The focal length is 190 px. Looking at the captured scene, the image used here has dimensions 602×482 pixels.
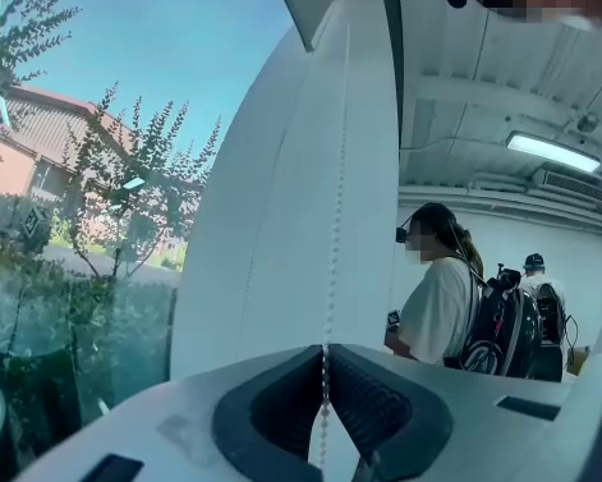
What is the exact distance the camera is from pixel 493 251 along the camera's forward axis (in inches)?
74.88

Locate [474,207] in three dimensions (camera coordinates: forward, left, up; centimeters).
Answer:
(205.7, -239.0, 49.6)

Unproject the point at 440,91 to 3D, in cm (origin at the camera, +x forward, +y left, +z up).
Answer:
(108.7, -107.0, 121.9)

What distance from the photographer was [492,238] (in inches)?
76.62

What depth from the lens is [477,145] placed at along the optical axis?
1500 mm

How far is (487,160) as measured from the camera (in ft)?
5.28

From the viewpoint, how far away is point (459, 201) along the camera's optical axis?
6.567ft

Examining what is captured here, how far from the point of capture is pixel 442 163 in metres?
1.98

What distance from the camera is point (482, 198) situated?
1.77 metres

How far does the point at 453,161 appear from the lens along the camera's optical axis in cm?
188.5

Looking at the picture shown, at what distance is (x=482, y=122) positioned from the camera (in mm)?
1230

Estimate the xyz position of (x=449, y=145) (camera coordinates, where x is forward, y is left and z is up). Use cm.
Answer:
(168.5, -163.2, 110.8)
